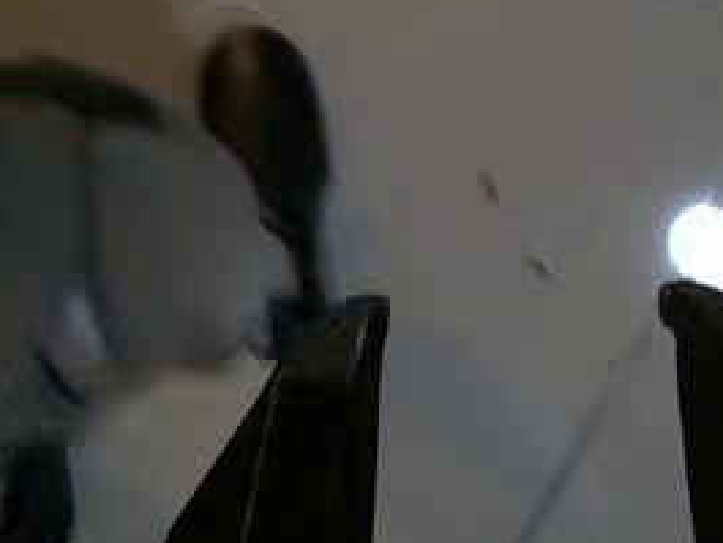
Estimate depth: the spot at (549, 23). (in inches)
24.8 in

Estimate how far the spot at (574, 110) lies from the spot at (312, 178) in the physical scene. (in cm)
15.9 cm

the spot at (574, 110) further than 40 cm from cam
Yes

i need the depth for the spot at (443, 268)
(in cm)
67.0 cm

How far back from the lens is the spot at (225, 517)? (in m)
0.081 m

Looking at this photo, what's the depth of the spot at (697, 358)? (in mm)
101 mm

